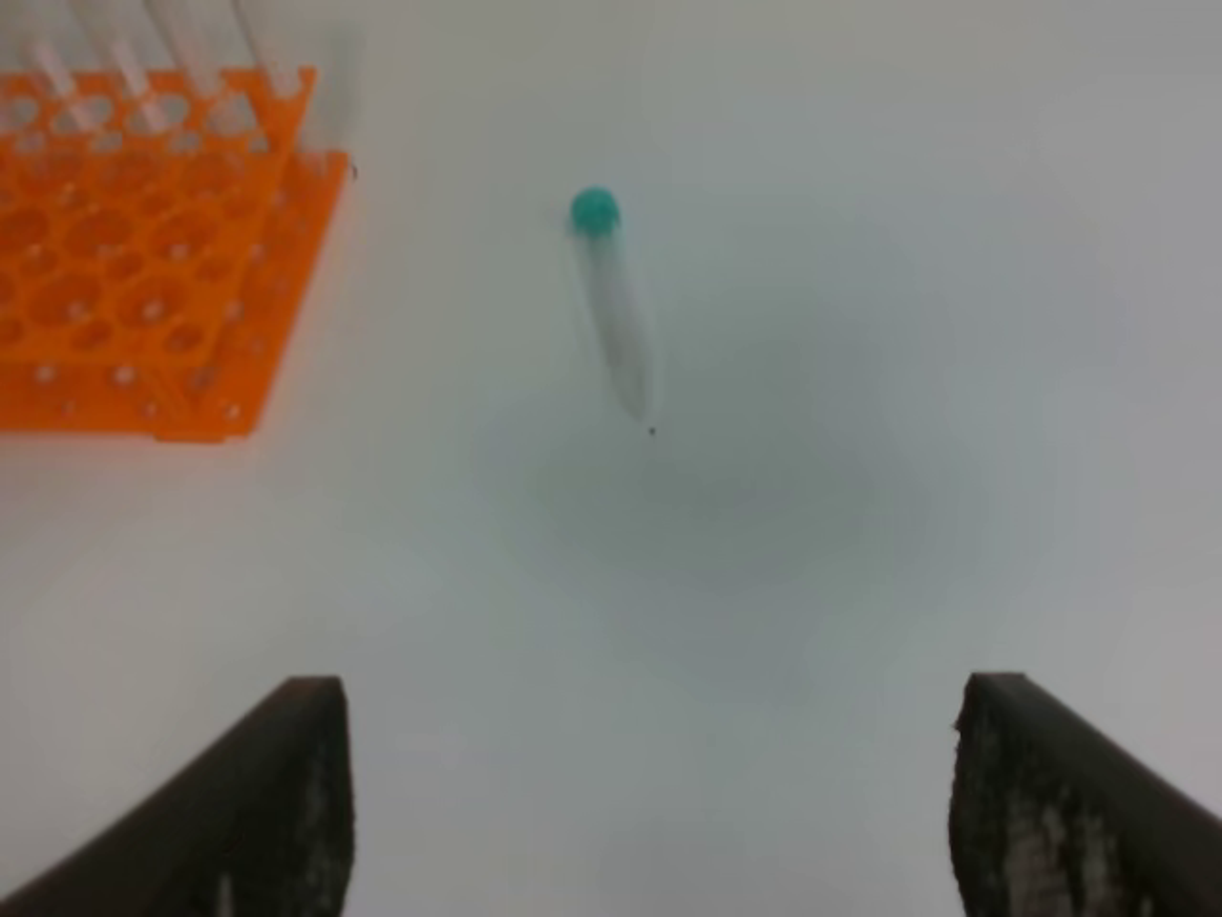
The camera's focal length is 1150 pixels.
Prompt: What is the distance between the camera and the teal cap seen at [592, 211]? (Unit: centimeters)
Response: 50.8 cm

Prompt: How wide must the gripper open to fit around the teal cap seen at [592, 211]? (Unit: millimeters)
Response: 21 mm

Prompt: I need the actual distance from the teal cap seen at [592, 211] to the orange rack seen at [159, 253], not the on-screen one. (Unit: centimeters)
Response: 18.0 cm

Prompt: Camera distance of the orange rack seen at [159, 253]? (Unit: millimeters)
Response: 463 mm

